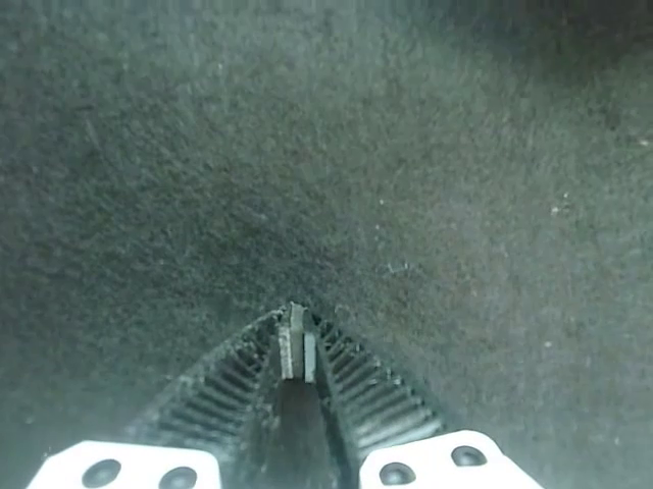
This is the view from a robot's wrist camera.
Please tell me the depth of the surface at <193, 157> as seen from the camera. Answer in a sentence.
The z-distance from the camera to the surface at <193, 157> is 4.1 inches.
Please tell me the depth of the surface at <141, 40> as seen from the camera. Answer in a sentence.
The z-distance from the camera to the surface at <141, 40> is 4.0 inches.
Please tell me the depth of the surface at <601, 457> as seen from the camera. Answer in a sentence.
The z-distance from the camera to the surface at <601, 457> is 4.9 inches.
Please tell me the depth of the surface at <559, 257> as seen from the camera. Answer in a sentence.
The z-distance from the camera to the surface at <559, 257> is 4.4 inches.
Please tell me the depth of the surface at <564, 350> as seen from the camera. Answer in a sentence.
The z-distance from the camera to the surface at <564, 350> is 4.7 inches.
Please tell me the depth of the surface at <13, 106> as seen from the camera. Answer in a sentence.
The z-distance from the camera to the surface at <13, 106> is 4.1 inches.
